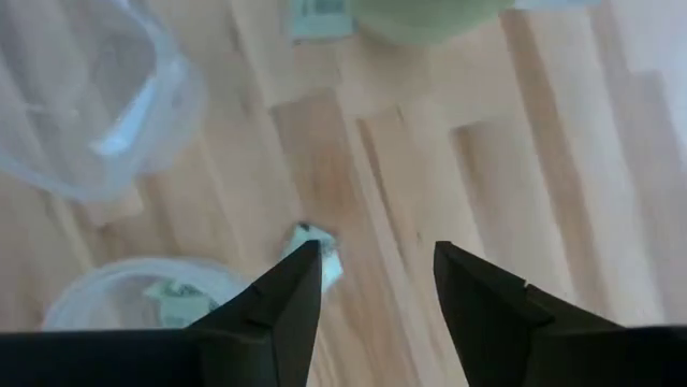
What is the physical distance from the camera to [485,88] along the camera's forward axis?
0.19 metres

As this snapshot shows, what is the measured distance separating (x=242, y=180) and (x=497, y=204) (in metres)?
0.14

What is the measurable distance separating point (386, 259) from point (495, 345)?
0.13 m

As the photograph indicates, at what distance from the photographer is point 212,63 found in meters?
0.18

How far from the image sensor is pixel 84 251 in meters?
0.20

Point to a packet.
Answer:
[325,261]

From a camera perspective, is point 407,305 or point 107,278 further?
point 407,305

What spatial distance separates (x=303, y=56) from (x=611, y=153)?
0.580 feet

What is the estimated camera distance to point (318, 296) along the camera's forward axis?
0.315ft

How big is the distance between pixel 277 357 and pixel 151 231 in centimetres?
16.8

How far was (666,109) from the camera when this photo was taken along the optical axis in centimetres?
18.7

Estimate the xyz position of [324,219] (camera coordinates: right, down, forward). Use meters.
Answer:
(-0.014, 0.014, 0.195)

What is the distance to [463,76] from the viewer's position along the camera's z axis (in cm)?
18.6

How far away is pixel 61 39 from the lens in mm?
184

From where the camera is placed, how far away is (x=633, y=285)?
19.9cm

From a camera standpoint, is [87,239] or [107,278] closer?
[107,278]

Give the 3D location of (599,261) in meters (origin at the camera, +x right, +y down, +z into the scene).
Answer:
(0.143, 0.038, 0.198)
